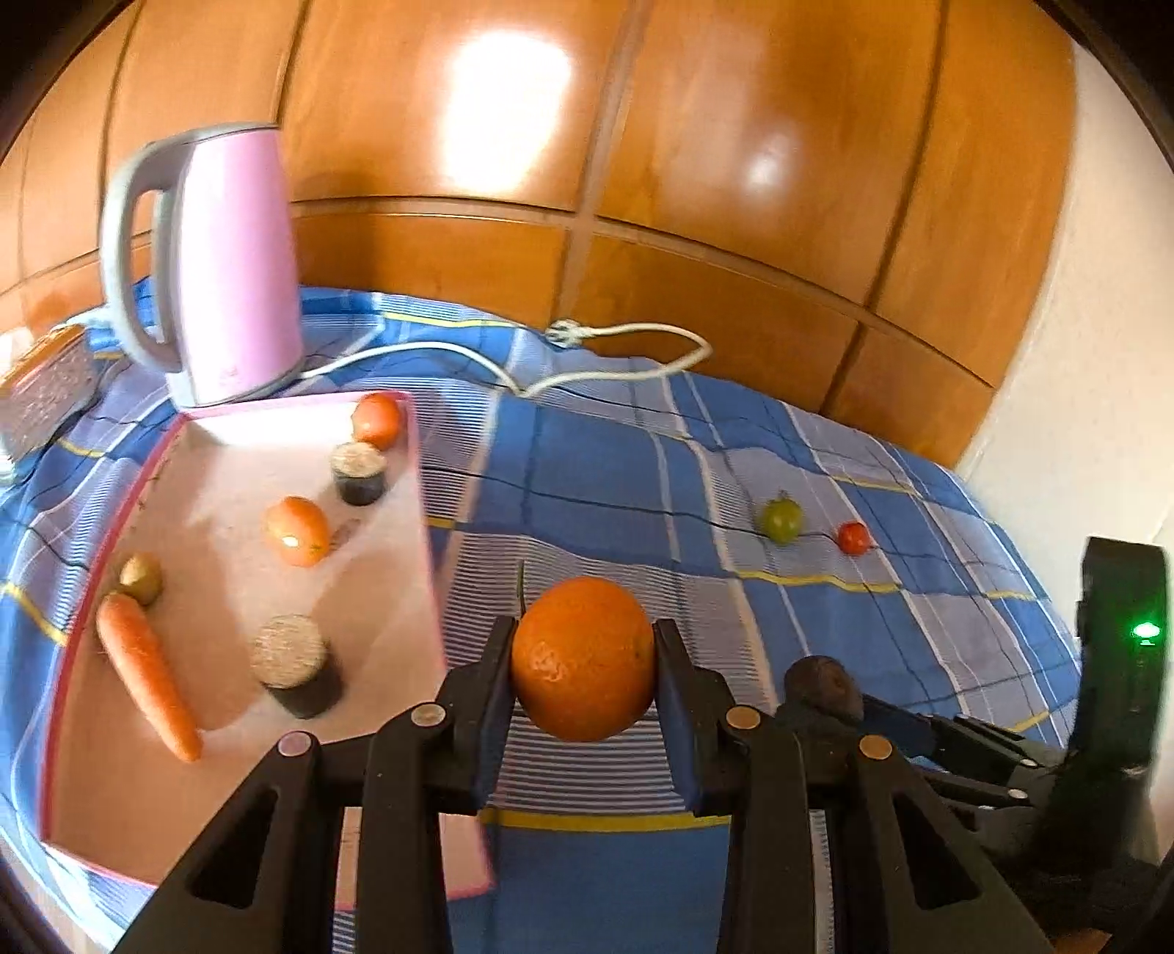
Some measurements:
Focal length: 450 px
Camera depth of the pink-rimmed tray at (213, 534) relative to the orange at (585, 654): farther.
If the robot picked up the pink-rimmed tray at (213, 534), it would carry it to the green fruit at (780, 518) by moving it to the right in the frame.
In this shot, the vertical image direction of the pink-rimmed tray at (213, 534) with respect to the pink kettle is down.
Left/right direction to push the pink-rimmed tray at (213, 534) to the orange at (585, 654): right.
Along the image's vertical axis, the pink kettle is displaced from the orange at (585, 654) in this direction: up.
With respect to the pink kettle, the orange at (585, 654) is positioned to the right in the frame.
